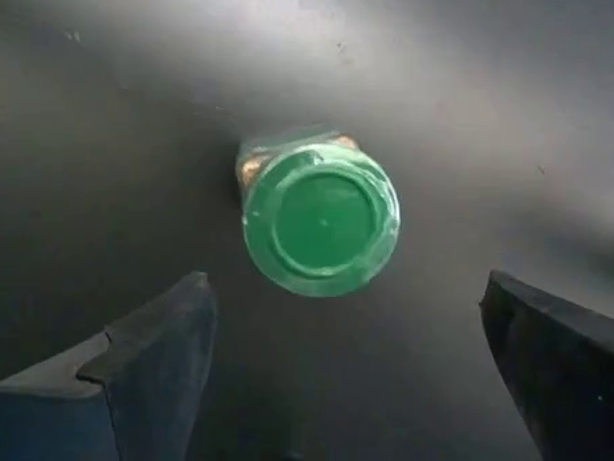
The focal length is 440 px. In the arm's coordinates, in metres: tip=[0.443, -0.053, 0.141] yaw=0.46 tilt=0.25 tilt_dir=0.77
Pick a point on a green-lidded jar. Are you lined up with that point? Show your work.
Green-lidded jar: pixel (317, 220)
Spot straight below the gripper: (328, 271)
Error right in the image: about -0.003 m
Error up in the image: about 0.015 m
Image right, in the arm's axes = (cos(yaw), sin(yaw)) = (cos(0.46), sin(0.46)) = (0.896, 0.444)
Image up, in the arm's axes = (-sin(yaw), cos(yaw)) = (-0.444, 0.896)
Move = error right * image right + error up * image up = -0.003 * (0.896, 0.444) + 0.015 * (-0.444, 0.896) = (-0.009, 0.012) m
Goal = tip + move = (0.443, -0.053) + (-0.009, 0.012) = (0.434, -0.041) m
Distance to move = sqrt((-0.009)^2 + 0.012^2) = 0.015 m
Lined up (within 0.02 m)? 0.015 < 0.02, so yes
